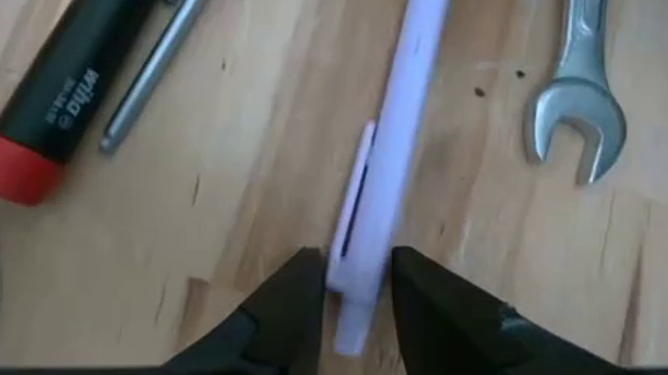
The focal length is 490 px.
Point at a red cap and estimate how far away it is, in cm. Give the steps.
Position in the image: (14, 173)
Edges: (4, 198), (27, 148)
Size in the image = sqrt((27 - 4)^2 + (198 - 148)^2) = 55 px
Actual size: about 1.0 cm
Distance = focal length * actual size / size in the image = 490 * 1.0 / 55 = 8.9 cm
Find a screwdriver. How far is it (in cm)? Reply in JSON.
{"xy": [27, 147], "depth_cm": 8.6}
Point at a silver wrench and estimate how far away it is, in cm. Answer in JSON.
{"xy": [574, 102], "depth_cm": 12.1}
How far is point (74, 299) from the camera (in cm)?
9.9
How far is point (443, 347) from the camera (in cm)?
7.5
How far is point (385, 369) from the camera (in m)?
0.11
